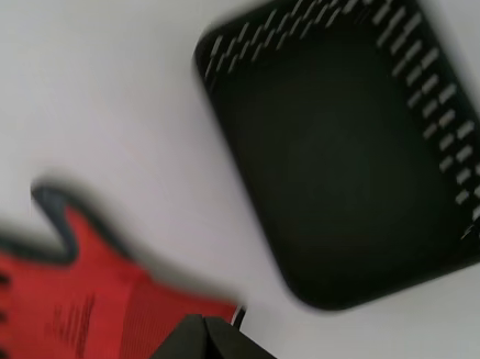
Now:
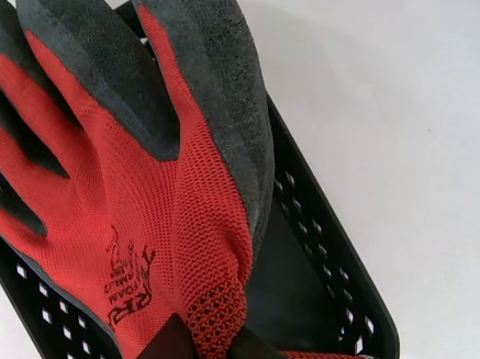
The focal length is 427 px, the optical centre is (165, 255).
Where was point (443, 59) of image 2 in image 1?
out of view
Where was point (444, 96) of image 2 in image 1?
out of view
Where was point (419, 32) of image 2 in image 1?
out of view
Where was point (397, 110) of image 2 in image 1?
out of view
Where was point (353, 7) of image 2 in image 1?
out of view
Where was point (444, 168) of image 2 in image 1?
out of view
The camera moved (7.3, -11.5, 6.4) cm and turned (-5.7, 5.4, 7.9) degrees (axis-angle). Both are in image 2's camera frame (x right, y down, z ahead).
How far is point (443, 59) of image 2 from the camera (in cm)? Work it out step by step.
Same point in image 1: out of view, so can't triangulate
Estimated depth ≈ 20.4 cm
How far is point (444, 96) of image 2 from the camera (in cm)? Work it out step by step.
Same point in image 1: out of view, so can't triangulate
Estimated depth ≈ 20.5 cm
